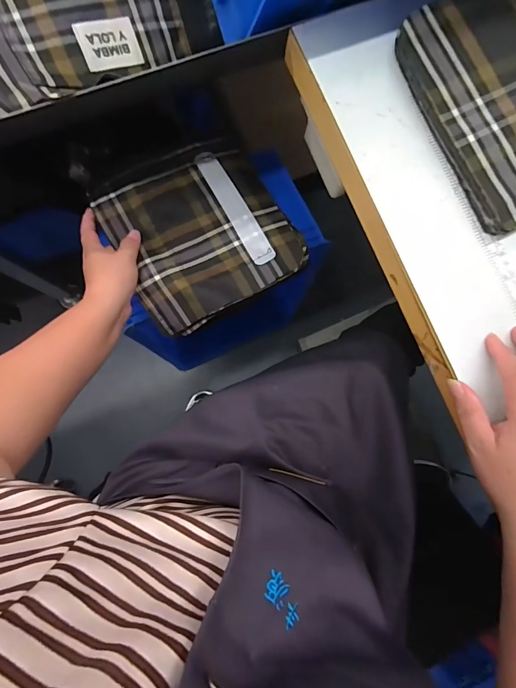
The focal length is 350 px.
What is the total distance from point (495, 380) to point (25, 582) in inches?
14.61

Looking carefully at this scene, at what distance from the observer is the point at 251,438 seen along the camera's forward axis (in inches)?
17.19

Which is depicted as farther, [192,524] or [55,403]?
[55,403]

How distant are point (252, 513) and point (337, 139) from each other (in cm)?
34.7

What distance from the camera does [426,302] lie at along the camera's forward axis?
0.336m

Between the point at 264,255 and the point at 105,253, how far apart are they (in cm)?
19.7

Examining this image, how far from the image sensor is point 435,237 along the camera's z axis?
34.6 centimetres

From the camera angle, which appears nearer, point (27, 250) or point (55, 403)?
point (55, 403)

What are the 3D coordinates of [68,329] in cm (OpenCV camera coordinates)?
(-20.2, -1.6, 37.6)

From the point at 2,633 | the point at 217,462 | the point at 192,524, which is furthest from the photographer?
the point at 217,462

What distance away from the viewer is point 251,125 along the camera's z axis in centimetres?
74.1

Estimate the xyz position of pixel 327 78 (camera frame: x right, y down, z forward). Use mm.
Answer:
(68, -260, 347)

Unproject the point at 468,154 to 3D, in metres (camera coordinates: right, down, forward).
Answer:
(0.197, -0.178, 0.330)

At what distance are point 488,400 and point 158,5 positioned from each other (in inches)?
20.84

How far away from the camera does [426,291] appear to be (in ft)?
1.103

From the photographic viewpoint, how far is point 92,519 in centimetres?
20.5

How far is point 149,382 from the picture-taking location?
3.464 ft

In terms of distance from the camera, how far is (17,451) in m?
0.309

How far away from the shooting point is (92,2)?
0.359 metres

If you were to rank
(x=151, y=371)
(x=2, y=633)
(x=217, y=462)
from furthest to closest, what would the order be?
(x=151, y=371), (x=217, y=462), (x=2, y=633)

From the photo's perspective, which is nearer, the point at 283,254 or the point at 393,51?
the point at 393,51

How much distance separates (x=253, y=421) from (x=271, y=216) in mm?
276

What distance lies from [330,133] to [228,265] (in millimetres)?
188
